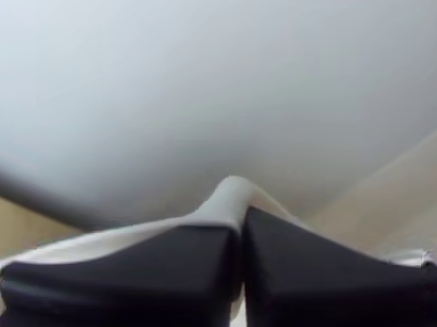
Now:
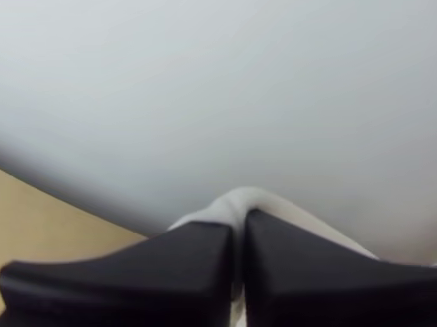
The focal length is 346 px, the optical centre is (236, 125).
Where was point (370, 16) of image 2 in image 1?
out of view
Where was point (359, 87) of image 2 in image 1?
[161, 66]
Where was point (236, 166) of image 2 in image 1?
[40, 122]
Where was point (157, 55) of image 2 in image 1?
out of view
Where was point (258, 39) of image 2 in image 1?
[55, 12]
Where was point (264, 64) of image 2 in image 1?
[60, 35]
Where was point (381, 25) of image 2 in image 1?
[189, 9]
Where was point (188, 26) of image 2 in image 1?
out of view
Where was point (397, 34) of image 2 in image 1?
[209, 20]
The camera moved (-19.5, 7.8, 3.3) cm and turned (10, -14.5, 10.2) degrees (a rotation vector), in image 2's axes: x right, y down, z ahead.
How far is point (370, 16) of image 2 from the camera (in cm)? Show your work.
Same point in image 1: out of view, so can't triangulate
Estimated depth ≈ 49.3 cm
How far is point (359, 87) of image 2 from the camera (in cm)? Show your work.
Same point in image 1: (161, 66)
Lens distortion: too large to triangulate
Estimated depth ≈ 55.9 cm
